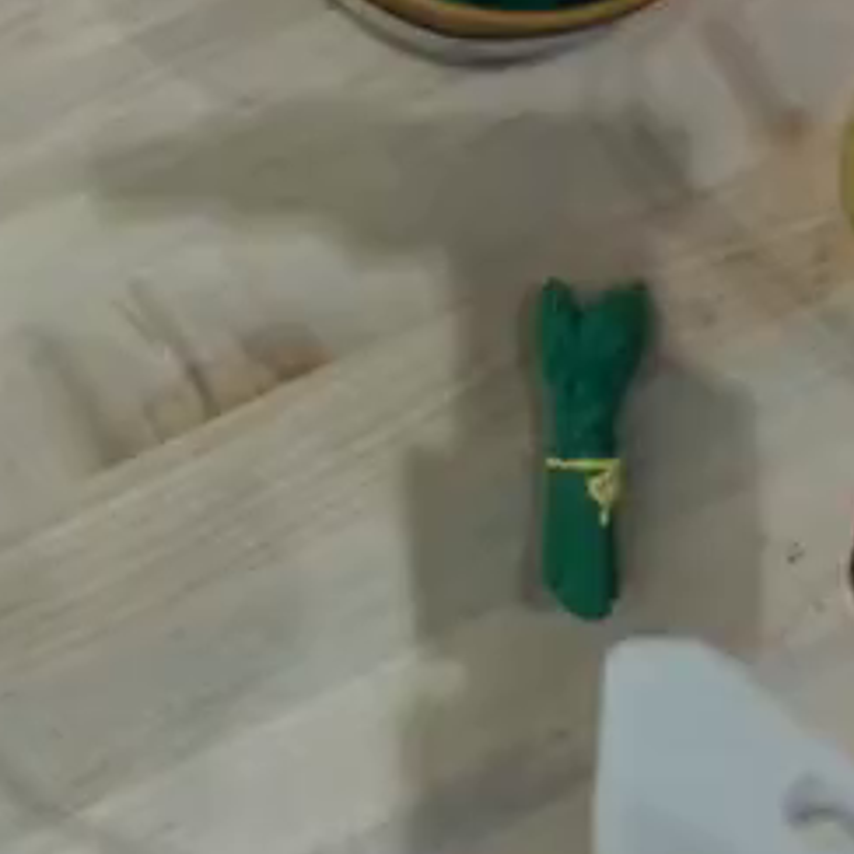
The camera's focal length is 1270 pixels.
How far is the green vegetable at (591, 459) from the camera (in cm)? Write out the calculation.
Real size ≈ 10.1 cm
Opposite edges: (591, 295), (591, 617)
Size in the image = 617 - 295 = 322 px
Depth = focal length × real size / size in the image = 1270 × 10.1 / 322 = 39.8 cm
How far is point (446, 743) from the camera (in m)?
0.405
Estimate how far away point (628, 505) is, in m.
0.410
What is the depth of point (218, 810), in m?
0.395
